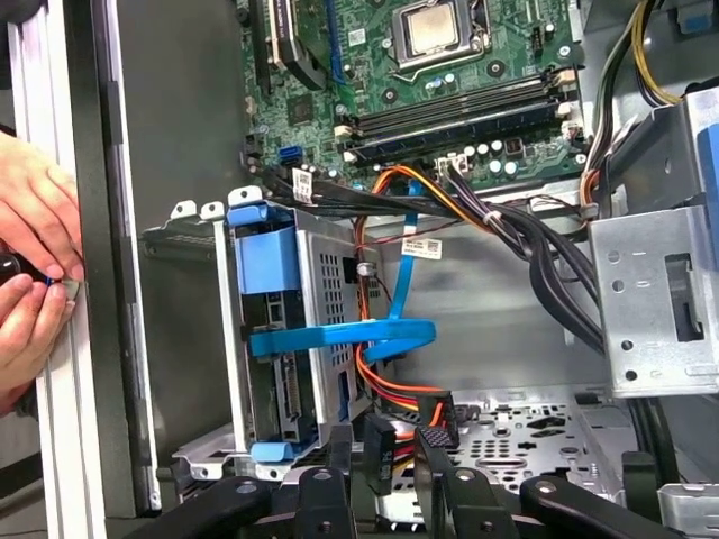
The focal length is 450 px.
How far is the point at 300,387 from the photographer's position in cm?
20.4

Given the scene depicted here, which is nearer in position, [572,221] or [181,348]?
[181,348]

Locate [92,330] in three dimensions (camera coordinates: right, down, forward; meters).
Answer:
(-0.124, 0.026, 0.207)

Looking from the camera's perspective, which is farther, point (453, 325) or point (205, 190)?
point (453, 325)

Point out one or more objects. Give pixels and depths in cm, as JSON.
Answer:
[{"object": "black plug", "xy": [379, 441], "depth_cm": 15.6}]

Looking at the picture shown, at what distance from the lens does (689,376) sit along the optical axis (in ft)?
0.47

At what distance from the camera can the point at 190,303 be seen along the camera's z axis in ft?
0.89

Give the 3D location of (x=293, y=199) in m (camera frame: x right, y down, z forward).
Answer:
(-0.040, -0.049, 0.282)

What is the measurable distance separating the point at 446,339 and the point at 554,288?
0.465 feet

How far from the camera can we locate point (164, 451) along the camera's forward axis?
215mm

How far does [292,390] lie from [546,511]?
0.405 ft

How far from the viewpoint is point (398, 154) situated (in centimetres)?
31.5

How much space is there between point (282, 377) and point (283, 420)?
0.062ft

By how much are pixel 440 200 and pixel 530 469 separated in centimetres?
15.0

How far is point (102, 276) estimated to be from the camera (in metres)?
0.21

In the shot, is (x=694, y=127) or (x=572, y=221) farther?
(x=572, y=221)

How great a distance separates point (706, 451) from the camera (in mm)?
163

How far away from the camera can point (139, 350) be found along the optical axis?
0.21m
